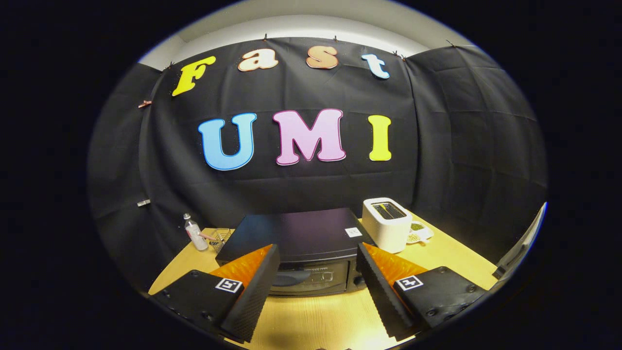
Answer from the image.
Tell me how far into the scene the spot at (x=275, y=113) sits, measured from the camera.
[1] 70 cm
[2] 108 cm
1
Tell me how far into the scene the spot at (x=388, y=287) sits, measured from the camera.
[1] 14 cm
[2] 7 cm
2
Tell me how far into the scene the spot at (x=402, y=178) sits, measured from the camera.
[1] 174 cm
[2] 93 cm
2
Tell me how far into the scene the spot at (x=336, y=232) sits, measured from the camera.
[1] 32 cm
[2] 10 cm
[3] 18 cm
1
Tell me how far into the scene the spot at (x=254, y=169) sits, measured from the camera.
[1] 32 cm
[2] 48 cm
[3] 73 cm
3
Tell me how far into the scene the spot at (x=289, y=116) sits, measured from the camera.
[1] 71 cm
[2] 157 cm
1
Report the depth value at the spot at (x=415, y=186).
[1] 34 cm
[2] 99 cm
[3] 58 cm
2
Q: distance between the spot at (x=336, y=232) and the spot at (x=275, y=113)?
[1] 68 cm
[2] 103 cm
1
